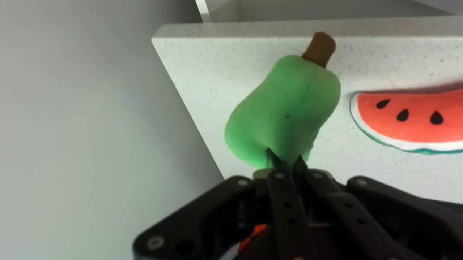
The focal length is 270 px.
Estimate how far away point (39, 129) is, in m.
0.29
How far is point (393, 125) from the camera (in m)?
0.22
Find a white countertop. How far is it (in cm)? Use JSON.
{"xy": [202, 72], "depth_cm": 32.4}
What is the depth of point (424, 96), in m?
0.22
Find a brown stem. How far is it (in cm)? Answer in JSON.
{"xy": [320, 50], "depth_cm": 16.0}
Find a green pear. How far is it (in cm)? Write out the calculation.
Pixel: (285, 104)
Edge pixels: (245, 162), (328, 71)
Apparent size = sqrt((328 - 245)^2 + (162 - 71)^2) = 123 px
Physical size: about 7.4 cm
Depth = focal length * physical size / apparent size = 270 * 7.4 / 123 = 16.2 cm
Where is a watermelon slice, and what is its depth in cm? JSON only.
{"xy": [415, 119], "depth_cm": 21.3}
